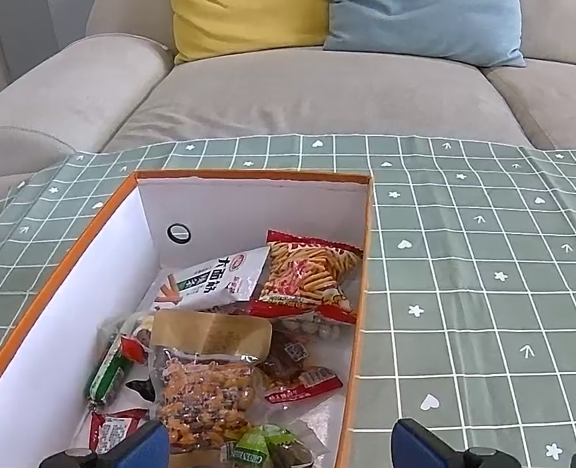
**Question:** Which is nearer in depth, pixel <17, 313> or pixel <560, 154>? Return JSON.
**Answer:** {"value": "pixel <17, 313>"}

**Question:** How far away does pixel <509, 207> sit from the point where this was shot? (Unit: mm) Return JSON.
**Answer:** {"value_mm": 566}

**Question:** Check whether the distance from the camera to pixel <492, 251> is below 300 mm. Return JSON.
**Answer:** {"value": false}

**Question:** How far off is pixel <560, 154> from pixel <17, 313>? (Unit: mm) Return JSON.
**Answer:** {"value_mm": 773}

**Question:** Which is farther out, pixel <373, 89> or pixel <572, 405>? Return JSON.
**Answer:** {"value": "pixel <373, 89>"}

